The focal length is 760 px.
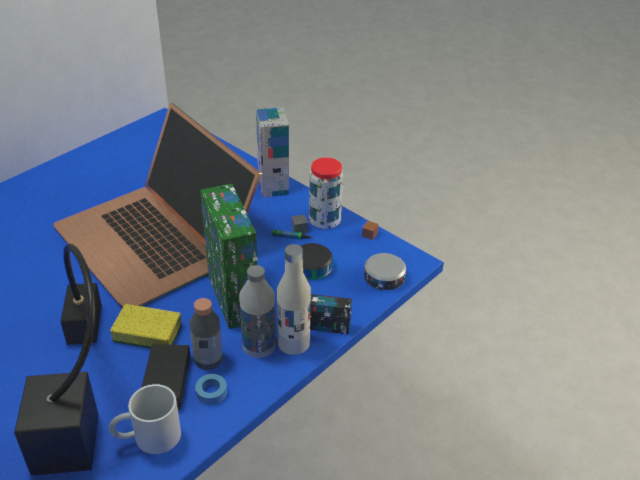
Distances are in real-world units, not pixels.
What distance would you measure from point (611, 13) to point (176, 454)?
444.2 cm

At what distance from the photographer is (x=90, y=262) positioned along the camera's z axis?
1.590 meters

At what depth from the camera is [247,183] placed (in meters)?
1.542

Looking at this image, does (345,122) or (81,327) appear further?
(345,122)

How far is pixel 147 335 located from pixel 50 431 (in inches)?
11.61

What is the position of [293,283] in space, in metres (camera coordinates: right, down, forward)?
(-0.046, 0.075, 1.323)

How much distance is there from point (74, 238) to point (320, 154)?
6.357 ft

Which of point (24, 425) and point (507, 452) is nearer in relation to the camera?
point (24, 425)

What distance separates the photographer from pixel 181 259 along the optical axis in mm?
1602

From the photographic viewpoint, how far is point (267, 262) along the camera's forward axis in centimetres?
162.1

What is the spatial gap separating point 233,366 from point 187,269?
0.903ft

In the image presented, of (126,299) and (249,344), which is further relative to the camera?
(126,299)

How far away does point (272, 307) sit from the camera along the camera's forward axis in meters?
1.357

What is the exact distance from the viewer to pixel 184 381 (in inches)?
53.26

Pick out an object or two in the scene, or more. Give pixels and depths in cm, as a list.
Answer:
- box (227, 247): 134.0 cm

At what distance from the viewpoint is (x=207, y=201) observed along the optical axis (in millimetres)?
1410

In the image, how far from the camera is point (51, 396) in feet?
3.863

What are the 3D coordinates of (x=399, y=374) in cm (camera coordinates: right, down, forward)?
(25.9, 43.8, 248.6)
